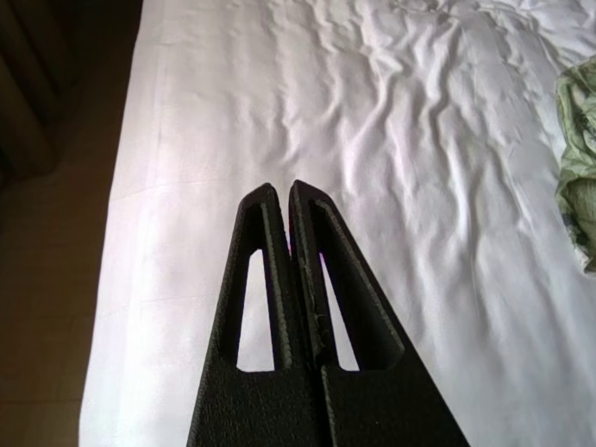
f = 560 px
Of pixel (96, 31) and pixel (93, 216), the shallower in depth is pixel (93, 216).
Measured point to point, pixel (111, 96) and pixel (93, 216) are 0.44 meters apart.
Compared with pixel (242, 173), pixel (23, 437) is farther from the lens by 0.41 meters.
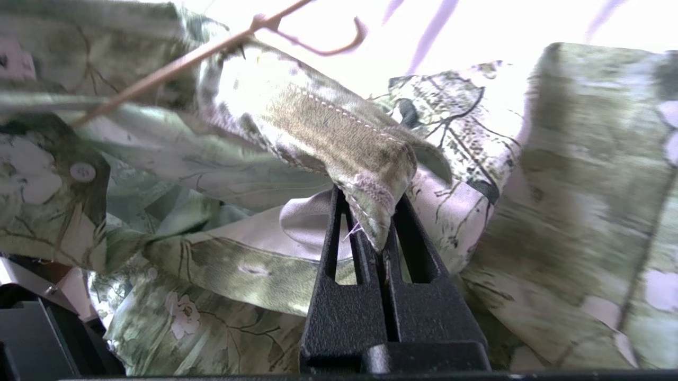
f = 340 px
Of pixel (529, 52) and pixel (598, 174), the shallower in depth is pixel (598, 174).
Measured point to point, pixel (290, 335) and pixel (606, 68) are 0.26 meters apart.
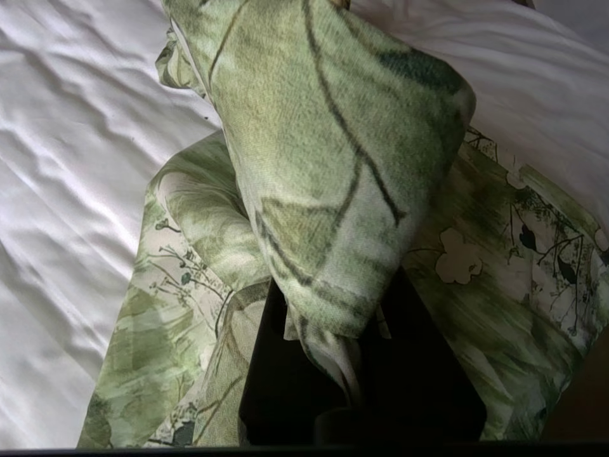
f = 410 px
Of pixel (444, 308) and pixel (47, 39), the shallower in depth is pixel (444, 308).
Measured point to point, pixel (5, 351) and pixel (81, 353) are 0.05 meters apart.
